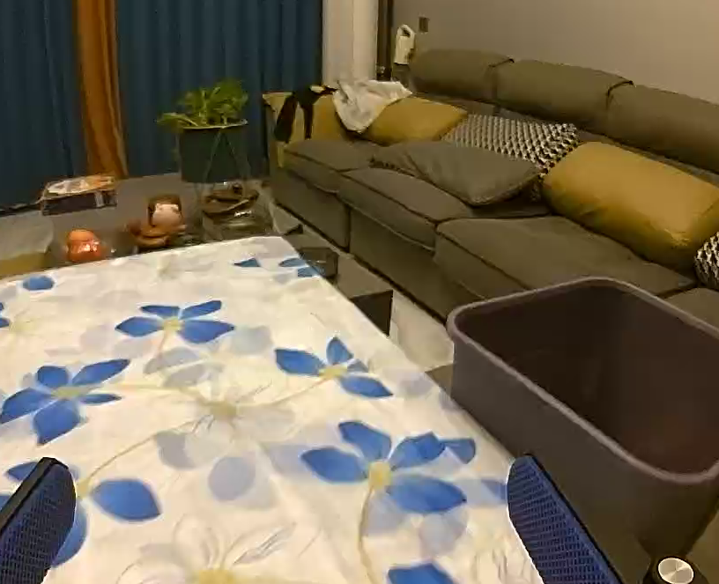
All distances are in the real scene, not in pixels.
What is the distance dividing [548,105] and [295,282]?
194.1 centimetres

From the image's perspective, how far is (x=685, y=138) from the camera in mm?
1590

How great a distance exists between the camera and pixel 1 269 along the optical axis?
1.623 m

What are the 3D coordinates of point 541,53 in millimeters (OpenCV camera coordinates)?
(911, -1154, 2331)

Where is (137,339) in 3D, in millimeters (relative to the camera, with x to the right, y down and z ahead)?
(-197, 42, 449)

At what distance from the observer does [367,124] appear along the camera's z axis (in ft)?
8.632

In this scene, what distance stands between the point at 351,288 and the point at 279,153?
1815 mm

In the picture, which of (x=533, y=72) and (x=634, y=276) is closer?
(x=634, y=276)

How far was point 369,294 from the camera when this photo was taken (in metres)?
1.118

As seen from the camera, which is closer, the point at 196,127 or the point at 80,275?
the point at 80,275

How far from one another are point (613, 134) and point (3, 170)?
322.8cm

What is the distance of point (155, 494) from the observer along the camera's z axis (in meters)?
0.292

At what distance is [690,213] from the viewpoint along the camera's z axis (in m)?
1.397

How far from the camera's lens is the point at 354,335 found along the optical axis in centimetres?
48.1

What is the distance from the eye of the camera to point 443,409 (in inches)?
15.45

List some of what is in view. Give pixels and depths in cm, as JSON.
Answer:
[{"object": "flowered tablecloth", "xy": [87, 458], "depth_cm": 31.0}, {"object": "grey sectional sofa", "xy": [533, 249], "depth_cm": 148.1}]

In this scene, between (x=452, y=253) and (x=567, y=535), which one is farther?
(x=452, y=253)

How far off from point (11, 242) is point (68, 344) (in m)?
2.488
